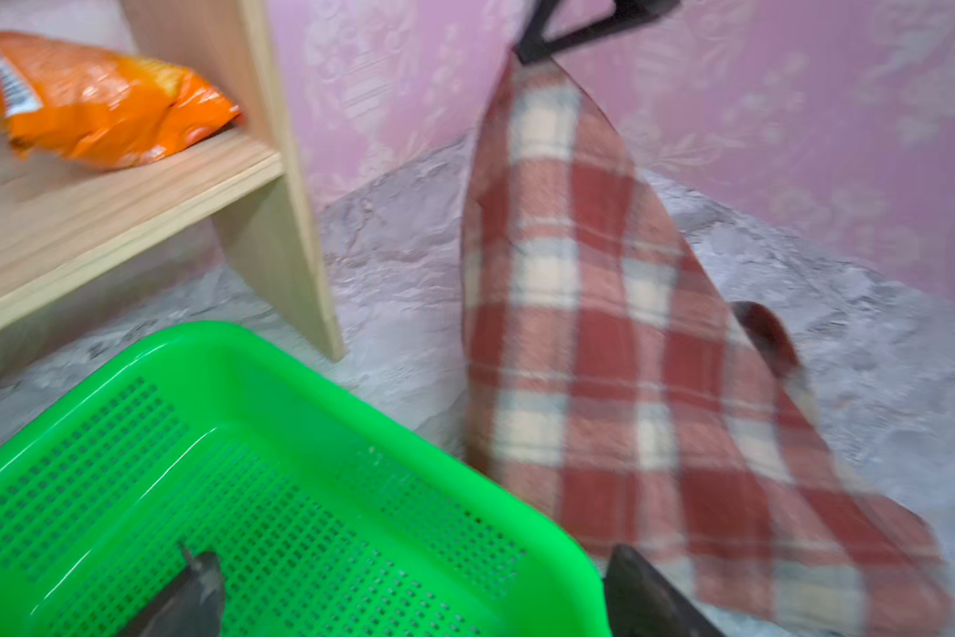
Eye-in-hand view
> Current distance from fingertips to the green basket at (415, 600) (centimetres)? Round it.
About 26 cm.
